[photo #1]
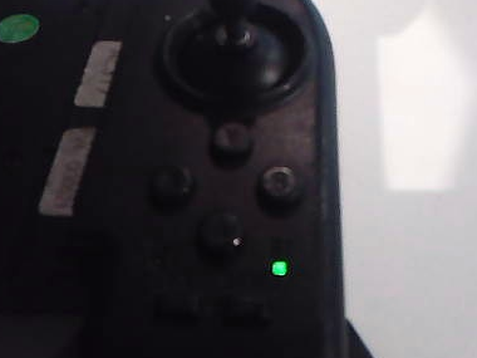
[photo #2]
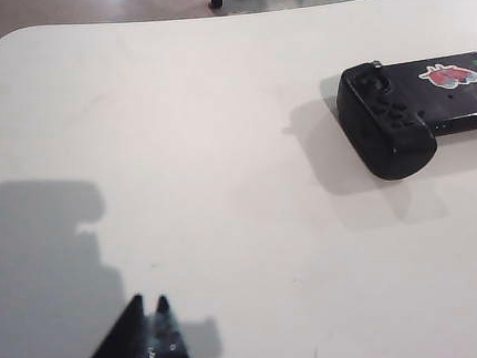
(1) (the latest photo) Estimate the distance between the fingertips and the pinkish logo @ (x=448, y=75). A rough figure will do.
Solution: Measured at the fingertips, my distance to the pinkish logo @ (x=448, y=75) is 17 in.
